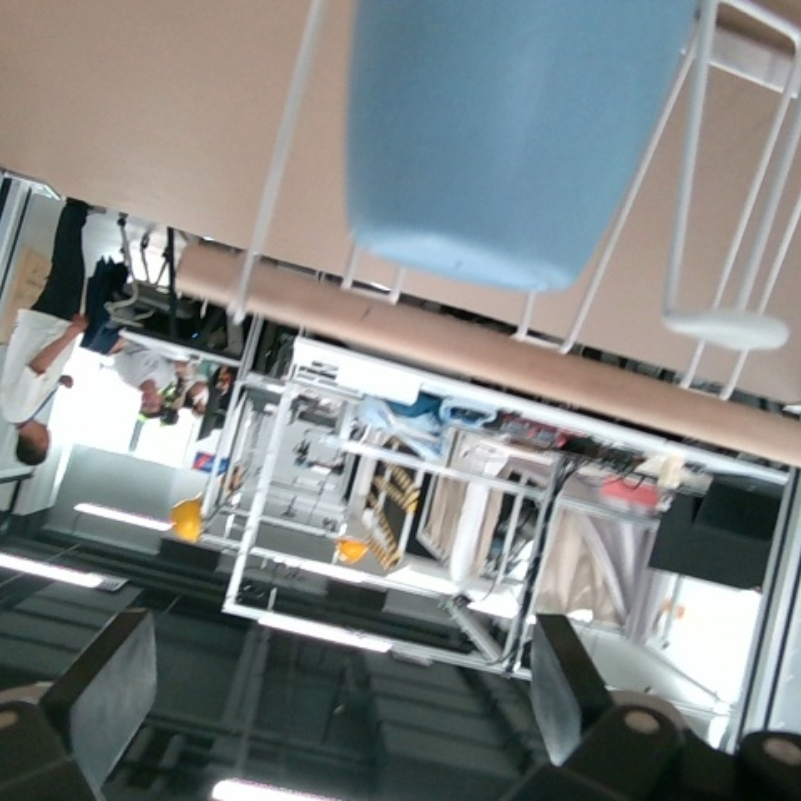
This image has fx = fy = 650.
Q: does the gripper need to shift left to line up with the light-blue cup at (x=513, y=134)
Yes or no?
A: No.
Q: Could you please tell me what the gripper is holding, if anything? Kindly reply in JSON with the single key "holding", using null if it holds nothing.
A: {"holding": null}
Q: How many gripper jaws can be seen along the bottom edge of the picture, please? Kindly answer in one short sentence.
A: There are two gripper jaws in view.
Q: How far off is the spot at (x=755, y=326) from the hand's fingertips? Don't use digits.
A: Twelve centimetres.
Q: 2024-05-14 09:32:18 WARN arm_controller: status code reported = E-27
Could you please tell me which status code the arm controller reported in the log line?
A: E-27
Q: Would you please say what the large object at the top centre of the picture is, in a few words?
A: A light-blue cup
